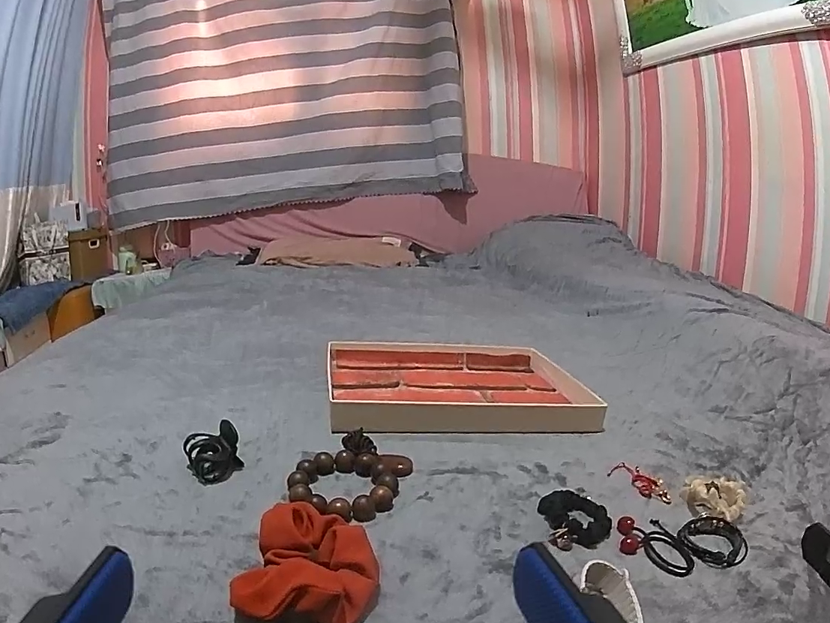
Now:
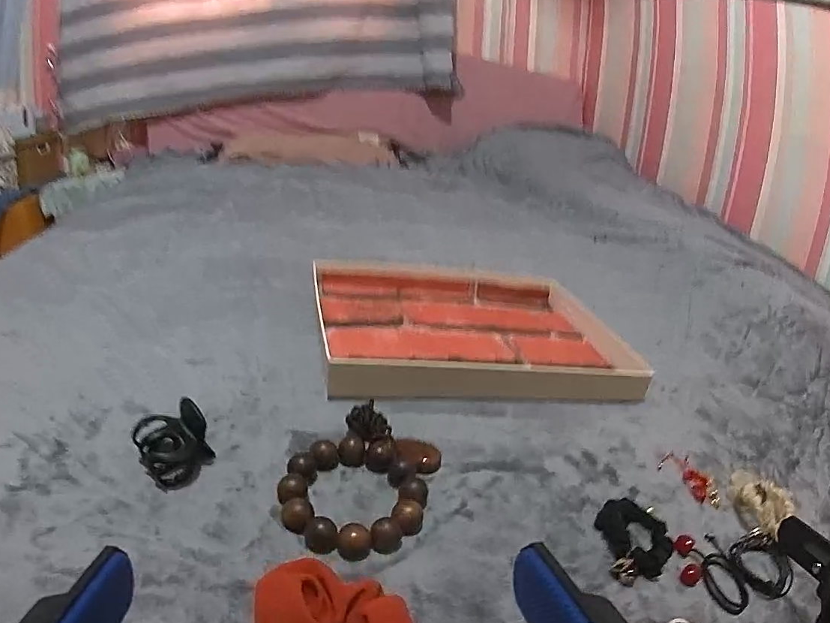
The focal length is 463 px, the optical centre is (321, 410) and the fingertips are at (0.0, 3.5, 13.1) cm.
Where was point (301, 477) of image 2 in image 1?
[305, 474]
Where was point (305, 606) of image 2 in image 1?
[294, 526]
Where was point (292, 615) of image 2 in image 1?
[285, 531]
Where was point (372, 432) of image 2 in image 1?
[360, 449]
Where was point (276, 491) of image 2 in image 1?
[286, 483]
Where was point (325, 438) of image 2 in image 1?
[324, 452]
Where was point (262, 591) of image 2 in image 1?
[265, 519]
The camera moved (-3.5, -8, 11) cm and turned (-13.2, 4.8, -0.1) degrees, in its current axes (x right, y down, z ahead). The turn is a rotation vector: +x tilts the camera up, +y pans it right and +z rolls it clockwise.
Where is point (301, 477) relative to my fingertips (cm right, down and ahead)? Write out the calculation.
In image 1: (305, 474)
Lens distortion: small
With the camera's turn undone = (305, 474) rotated by (13.2, -4.8, 0.1) degrees = (266, 367)
Shift in y = 367 − 477 = -110 px
Pixels from centre = 367 − 410 = -43 px
Depth = (focal length × move down − pixels from centre × move ahead) ÷ shift = (463 × (-8) − (-43) × 11) ÷ (-110) = (-3704 − (-473)) ÷ (-110) = -3231 ÷ (-110) = 29.4 cm
Right of the camera = (x − centre x) × depth ÷ focal length = (301 − 321) × 29.4 ÷ 463 = -1.3 cm
Down from the camera = (y − centre y) × depth ÷ focal length = (477 − 410) × 29.4 ÷ 463 = 4.3 cm
From the fingertips = (right, down, depth) − fingertips = (-1.3, 4.3, 29.4) − (0.0, 3.5, 13.1) = (-1.3, 0.8, 16.3) cm
Between the fingers? no
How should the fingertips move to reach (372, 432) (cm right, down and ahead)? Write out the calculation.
In image 1: (360, 449)
Lens distortion: small
With the camera's turn undone = (360, 449) rotated by (13.2, -4.8, 0.1) degrees = (321, 342)
Shift in y = 342 − 432 = -90 px
Pixels from centre = 342 − 410 = -68 px
Depth = (focal length × move down − pixels from centre × move ahead) ÷ shift = (463 × (-8) − (-68) × 11) ÷ (-90) = (-3704 − (-748)) ÷ (-90) = -2956 ÷ (-90) = 32.8 cm
Right of the camera = (x − centre x) × depth ÷ focal length = (372 − 321) × 32.8 ÷ 463 = 3.6 cm
Down from the camera = (y − centre y) × depth ÷ focal length = (432 − 410) × 32.8 ÷ 463 = 1.6 cm
From the fingertips = (right, down, depth) − fingertips = (3.6, 1.6, 32.8) − (0.0, 3.5, 13.1) = (3.6, -1.9, 19.7) cm
Between the fingers? no
